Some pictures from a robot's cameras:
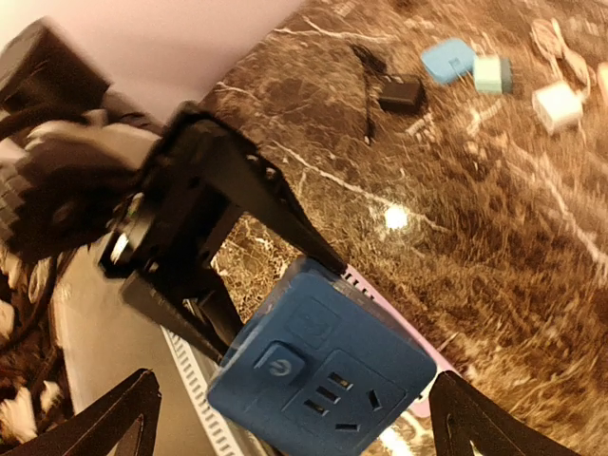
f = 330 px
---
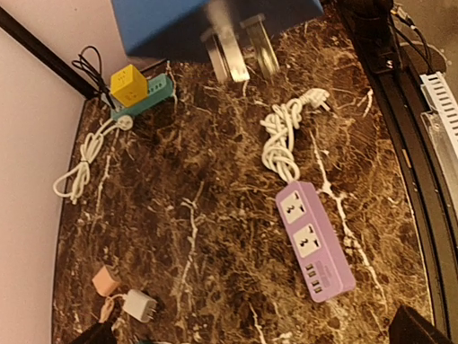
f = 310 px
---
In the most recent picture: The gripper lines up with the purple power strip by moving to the right.
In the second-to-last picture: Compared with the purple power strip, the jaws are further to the left in the image.
